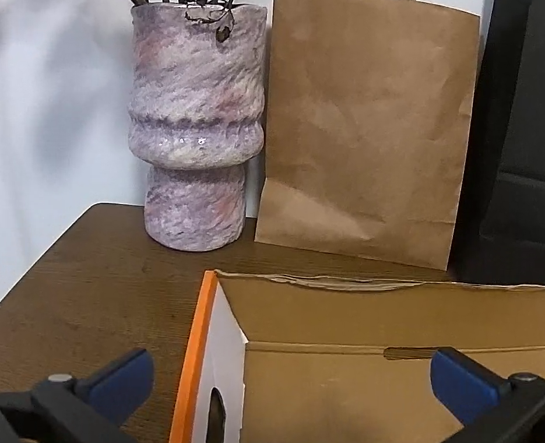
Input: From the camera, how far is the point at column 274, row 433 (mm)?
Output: Roughly 252 mm.
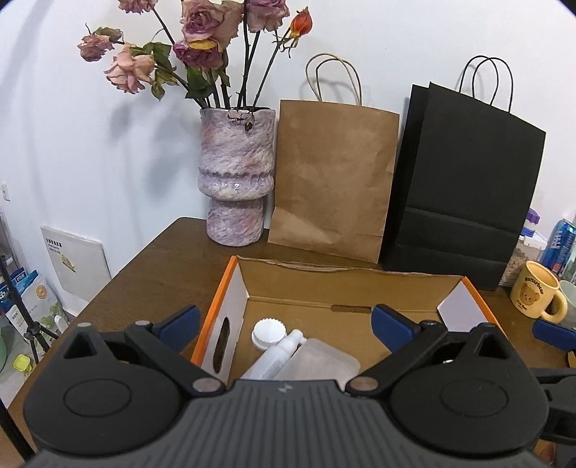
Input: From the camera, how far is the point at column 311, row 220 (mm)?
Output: Roughly 478 mm.
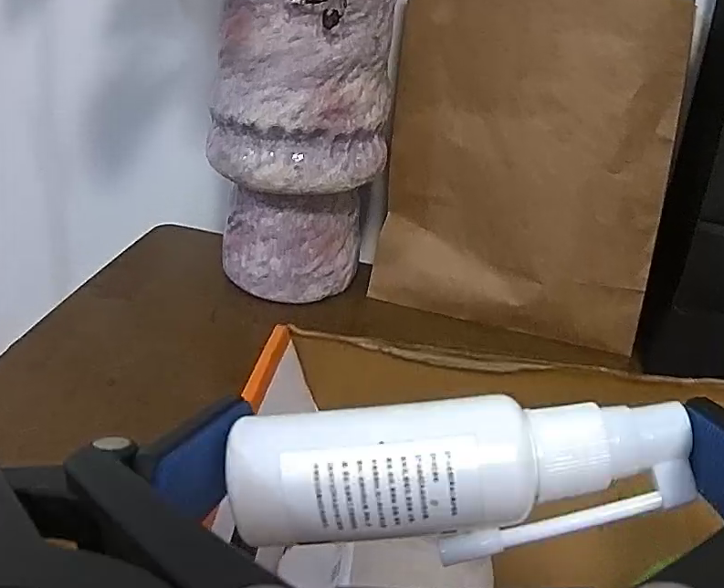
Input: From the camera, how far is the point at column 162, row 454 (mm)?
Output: Roughly 112 mm.
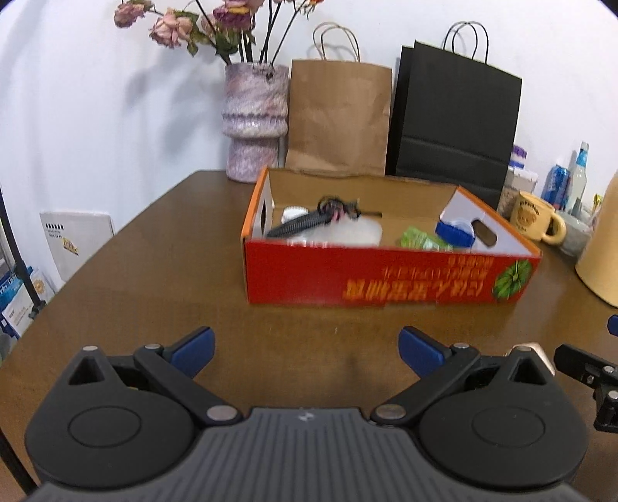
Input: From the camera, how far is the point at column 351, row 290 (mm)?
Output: Roughly 256 mm.
